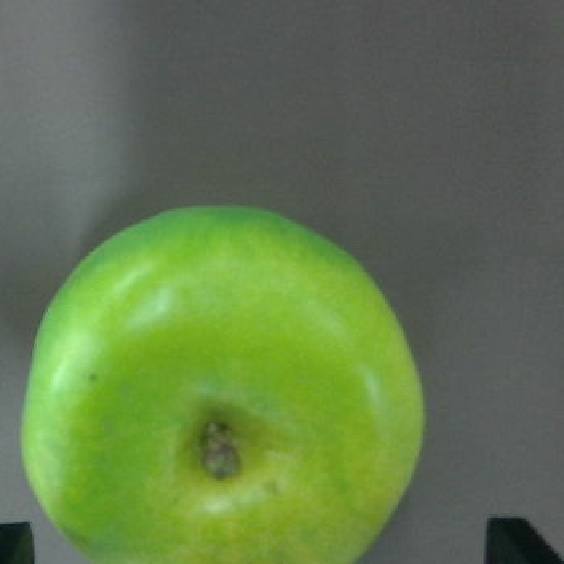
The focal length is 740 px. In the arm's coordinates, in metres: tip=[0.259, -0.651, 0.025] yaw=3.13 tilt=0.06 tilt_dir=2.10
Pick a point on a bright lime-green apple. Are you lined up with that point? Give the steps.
Bright lime-green apple: pixel (224, 403)
Spot straight below the gripper: (254, 536)
Gap right in the picture ~ -0.006 m
Gap up in the picture ~ 0.033 m
Picture right, in the arm's axes = (cos(yaw), sin(yaw)) = (cos(3.13), sin(3.13)) = (-1.000, 0.012)
Picture up, in the arm's axes = (-sin(yaw), cos(yaw)) = (-0.012, -1.000)
Move = gap right * picture right + gap up * picture up = -0.006 * (-1.000, 0.012) + 0.033 * (-0.012, -1.000) = (0.006, -0.033) m
New position = tip + move = (0.259, -0.651) + (0.006, -0.033) = (0.265, -0.684) m
Length of the move = sqrt(0.006**2 + (-0.033)**2) = 0.034 m
Lined up (within 0.02 m)? 0.034 >= 0.02, so no
